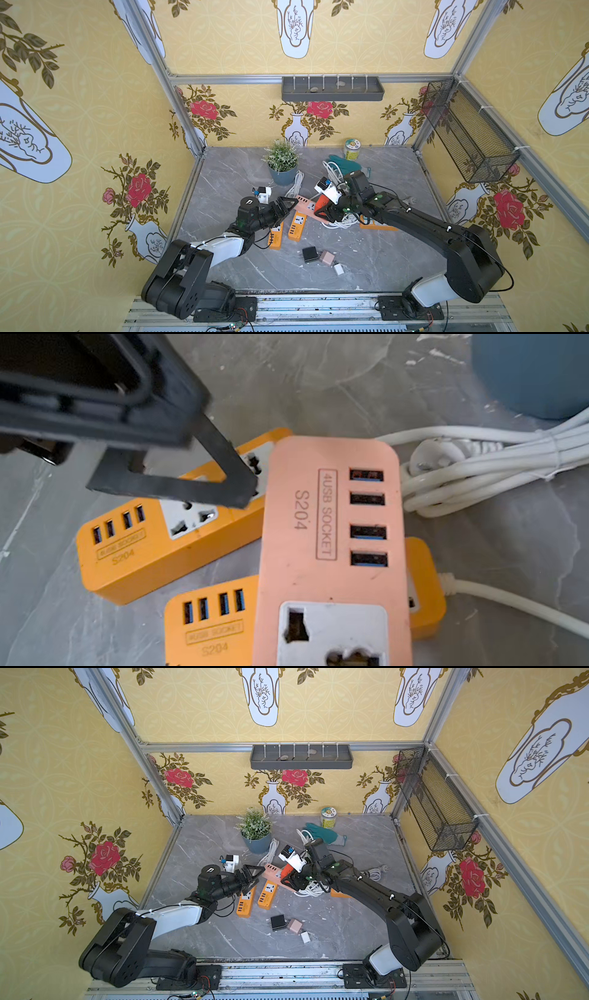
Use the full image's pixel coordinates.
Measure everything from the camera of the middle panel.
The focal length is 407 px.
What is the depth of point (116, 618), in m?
0.277
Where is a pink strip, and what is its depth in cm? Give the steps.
Position in the image: (329, 557)
Opposite edges: (258, 587), (407, 592)
Size in the image = sqrt((407 - 258)^2 + (592 - 587)^2) = 149 px
True size: about 4.0 cm
Distance from the camera = focal length * true size / size in the image = 407 * 4.0 / 149 = 10.9 cm
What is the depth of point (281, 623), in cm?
10.7
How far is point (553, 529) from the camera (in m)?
0.255
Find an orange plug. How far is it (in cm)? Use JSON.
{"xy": [218, 637], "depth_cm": 22.8}
